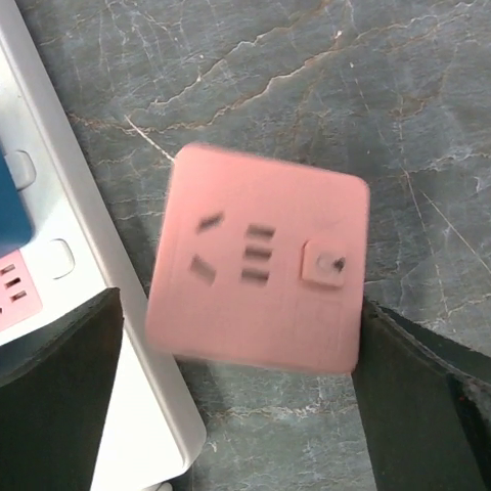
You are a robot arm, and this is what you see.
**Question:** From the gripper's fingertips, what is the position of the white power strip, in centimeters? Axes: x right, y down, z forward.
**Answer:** (-6.6, -1.3, 3.4)

